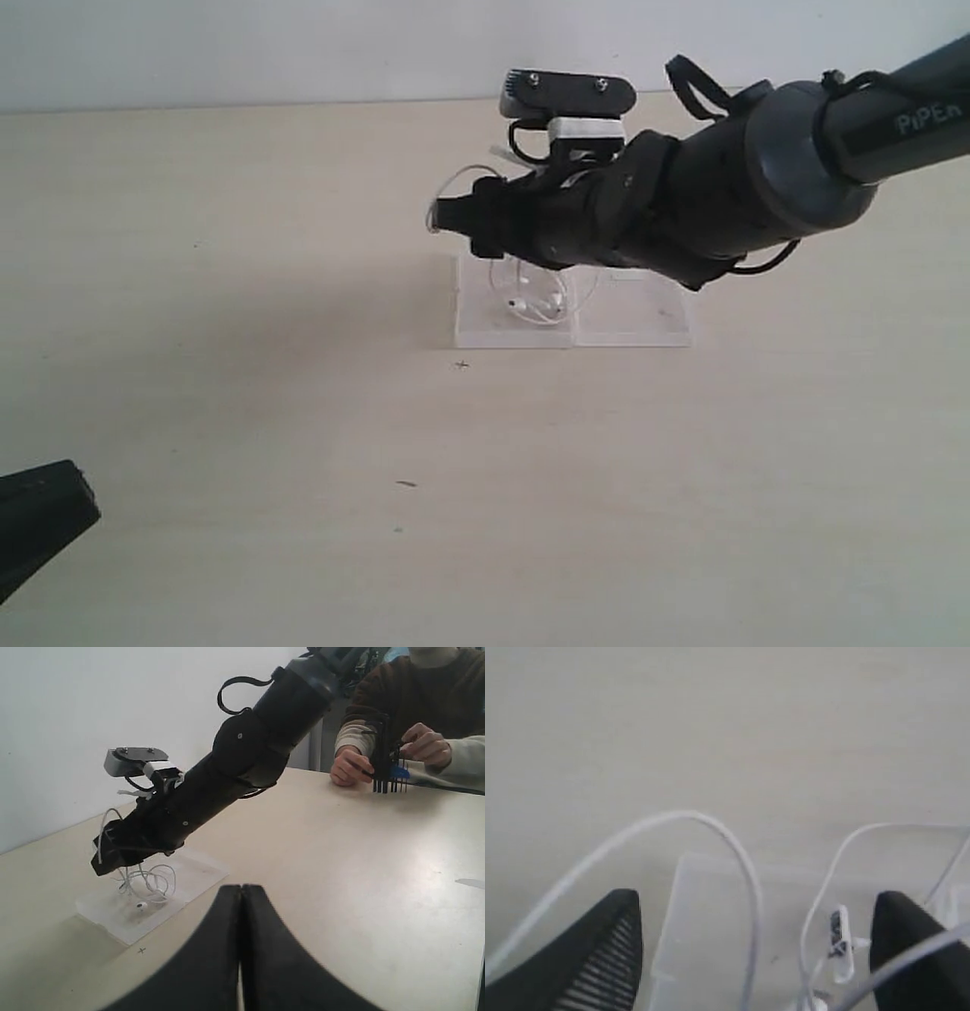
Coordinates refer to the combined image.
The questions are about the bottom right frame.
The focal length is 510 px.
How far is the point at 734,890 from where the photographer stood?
0.667 ft

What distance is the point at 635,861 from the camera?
0.727 ft

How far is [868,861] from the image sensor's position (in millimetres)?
193

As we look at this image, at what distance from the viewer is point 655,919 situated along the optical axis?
207 millimetres

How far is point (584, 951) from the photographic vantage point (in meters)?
0.091

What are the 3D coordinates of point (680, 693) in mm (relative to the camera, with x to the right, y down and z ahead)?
(-24, -69, 258)

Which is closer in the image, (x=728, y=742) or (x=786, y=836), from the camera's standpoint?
(x=786, y=836)

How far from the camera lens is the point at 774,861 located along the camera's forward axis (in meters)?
0.204

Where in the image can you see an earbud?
(839, 942)

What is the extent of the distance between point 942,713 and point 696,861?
4.79 inches

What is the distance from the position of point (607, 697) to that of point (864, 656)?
13.3 centimetres

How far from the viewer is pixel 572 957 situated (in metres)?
0.089

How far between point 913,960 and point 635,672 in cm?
22.4

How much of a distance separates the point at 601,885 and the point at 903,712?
0.490ft

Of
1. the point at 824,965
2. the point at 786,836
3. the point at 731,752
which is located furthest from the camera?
the point at 731,752

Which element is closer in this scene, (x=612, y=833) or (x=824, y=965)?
(x=824, y=965)

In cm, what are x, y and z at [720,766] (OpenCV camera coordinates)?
(-0.3, -2.9, 23.2)

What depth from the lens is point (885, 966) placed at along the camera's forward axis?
11.0cm
